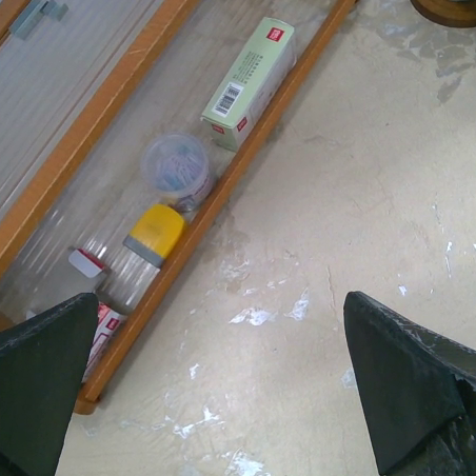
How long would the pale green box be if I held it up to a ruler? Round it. 12 centimeters.
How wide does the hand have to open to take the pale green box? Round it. 5 centimeters.
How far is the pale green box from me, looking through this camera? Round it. 36 centimeters.
